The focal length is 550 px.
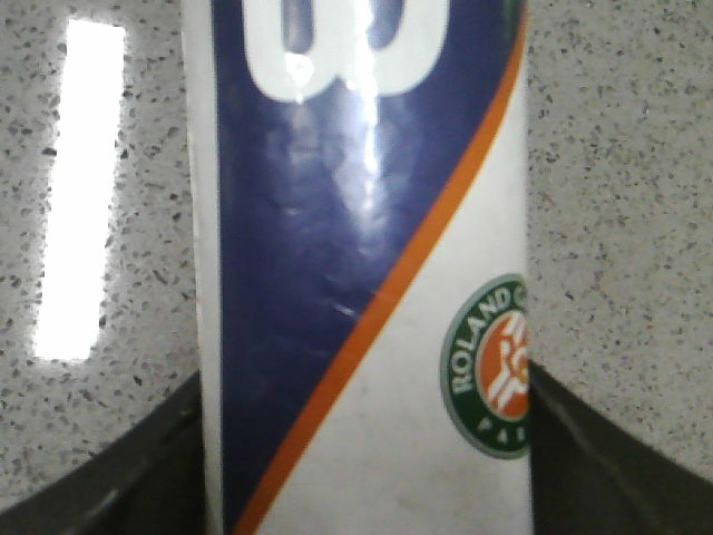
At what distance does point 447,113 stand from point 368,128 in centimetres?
1.1

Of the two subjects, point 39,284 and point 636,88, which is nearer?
point 39,284

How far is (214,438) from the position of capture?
0.271 ft

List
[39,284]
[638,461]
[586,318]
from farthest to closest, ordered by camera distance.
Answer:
[586,318], [39,284], [638,461]

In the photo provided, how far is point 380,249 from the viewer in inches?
3.03

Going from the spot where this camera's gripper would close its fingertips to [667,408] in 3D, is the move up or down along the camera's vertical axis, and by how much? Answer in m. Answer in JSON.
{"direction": "down", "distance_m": 0.022}

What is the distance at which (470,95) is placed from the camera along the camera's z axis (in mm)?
76

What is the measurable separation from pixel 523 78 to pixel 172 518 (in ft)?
0.279

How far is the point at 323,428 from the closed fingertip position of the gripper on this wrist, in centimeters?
4.0

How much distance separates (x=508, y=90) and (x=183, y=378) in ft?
0.376

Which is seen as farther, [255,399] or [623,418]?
[623,418]

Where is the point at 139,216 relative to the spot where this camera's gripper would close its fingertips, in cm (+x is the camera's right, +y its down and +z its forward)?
(-6.1, -4.2, 3.3)

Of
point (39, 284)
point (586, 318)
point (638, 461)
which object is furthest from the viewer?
point (586, 318)

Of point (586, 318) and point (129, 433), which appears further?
point (586, 318)

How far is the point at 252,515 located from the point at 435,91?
0.065 metres

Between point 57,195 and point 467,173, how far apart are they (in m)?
0.115

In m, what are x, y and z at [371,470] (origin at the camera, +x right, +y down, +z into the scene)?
(0.003, 0.031, 0.078)

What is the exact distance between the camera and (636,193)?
0.197 meters

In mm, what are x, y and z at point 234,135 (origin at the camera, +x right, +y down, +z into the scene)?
(-16, -17, 76)

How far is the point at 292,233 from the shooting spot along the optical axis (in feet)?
0.249

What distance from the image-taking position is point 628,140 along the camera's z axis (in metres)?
0.197

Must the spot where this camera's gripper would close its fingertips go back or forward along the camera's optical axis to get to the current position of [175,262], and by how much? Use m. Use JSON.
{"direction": "forward", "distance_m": 0.035}

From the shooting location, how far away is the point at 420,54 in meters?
0.075

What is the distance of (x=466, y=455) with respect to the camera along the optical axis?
0.081 metres

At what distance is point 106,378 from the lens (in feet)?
0.476

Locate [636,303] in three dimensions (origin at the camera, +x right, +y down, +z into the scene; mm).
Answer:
(99, 17, 194)

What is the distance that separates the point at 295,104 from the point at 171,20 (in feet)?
0.332
